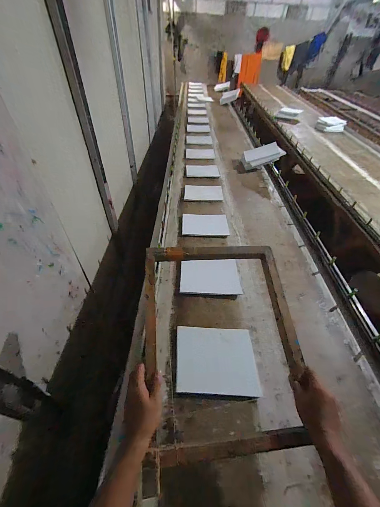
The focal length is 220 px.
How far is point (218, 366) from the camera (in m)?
0.774
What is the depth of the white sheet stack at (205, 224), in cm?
134.4
